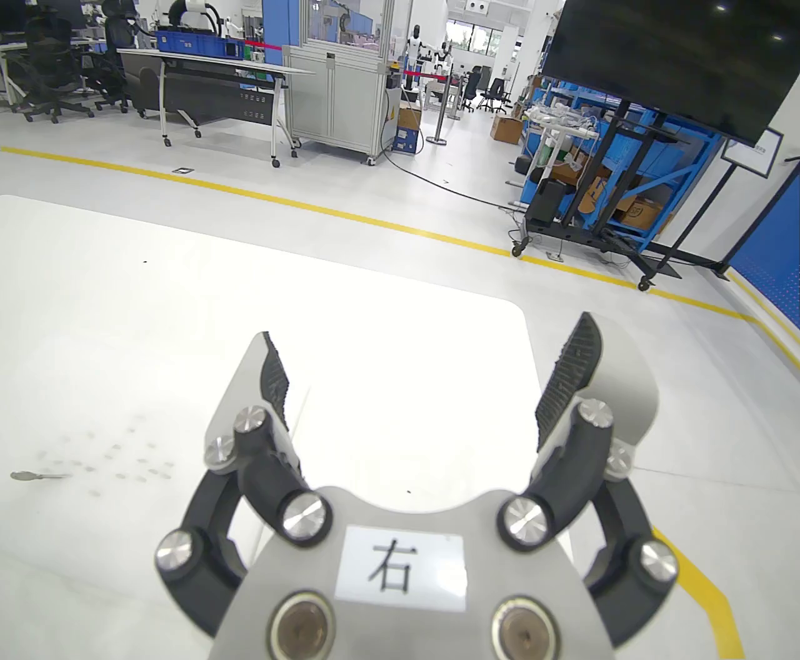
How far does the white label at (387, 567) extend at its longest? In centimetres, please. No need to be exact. 2 cm
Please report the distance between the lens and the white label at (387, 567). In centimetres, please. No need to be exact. 5 cm
